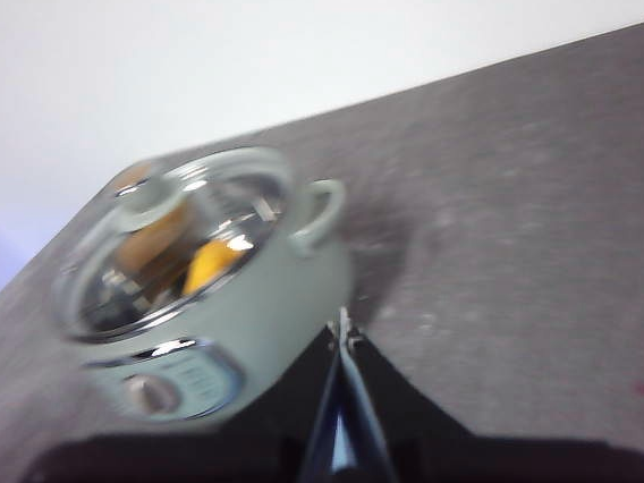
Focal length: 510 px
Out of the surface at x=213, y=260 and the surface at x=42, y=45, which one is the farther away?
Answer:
surface at x=42, y=45
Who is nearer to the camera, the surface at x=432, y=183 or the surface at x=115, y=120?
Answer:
surface at x=432, y=183
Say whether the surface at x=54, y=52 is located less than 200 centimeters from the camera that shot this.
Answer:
Yes.
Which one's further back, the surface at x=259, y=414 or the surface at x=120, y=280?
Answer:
surface at x=120, y=280
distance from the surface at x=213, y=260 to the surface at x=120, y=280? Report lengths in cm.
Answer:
9.8
